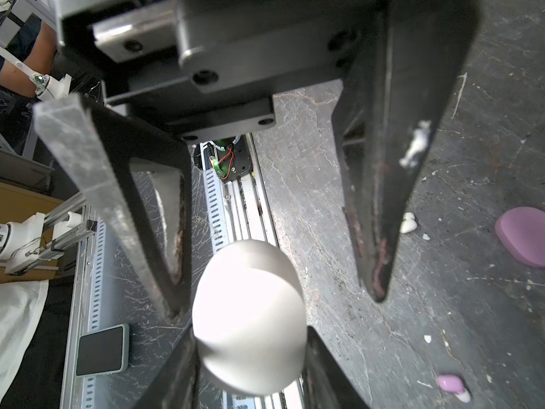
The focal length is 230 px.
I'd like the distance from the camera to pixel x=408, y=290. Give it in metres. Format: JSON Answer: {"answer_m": 0.306}
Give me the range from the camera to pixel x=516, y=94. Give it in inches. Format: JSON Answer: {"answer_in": 12.8}
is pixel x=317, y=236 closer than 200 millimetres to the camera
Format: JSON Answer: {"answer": false}
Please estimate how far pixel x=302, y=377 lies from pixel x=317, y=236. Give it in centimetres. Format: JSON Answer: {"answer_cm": 28.3}
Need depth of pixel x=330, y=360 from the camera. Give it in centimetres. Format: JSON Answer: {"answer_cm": 7.4}
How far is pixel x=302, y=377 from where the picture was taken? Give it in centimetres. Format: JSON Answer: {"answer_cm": 9.0}
